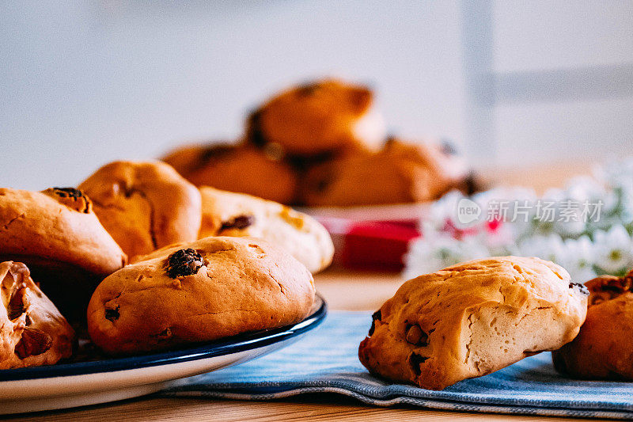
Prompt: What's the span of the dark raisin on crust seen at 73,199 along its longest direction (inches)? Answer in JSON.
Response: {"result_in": 0.6}

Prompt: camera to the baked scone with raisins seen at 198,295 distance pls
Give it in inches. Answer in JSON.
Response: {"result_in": 12.8}

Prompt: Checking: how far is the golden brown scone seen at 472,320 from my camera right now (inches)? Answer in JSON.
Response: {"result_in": 12.8}

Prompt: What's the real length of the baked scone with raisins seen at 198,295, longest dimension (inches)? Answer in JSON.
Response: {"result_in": 2.9}

